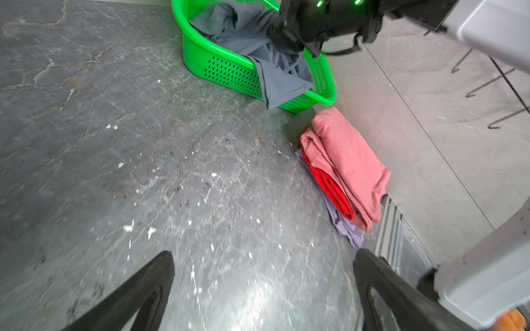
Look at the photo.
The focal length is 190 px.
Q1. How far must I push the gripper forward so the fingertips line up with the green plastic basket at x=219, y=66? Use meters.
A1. 0.295 meters

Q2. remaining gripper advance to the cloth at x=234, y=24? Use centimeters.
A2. 37.0 centimeters

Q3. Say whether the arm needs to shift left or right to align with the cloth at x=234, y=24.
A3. left

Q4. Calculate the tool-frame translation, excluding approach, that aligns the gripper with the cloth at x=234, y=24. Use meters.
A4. left: 0.053 meters and up: 0.143 meters

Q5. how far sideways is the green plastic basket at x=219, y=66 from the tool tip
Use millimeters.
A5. left: 73 millimeters

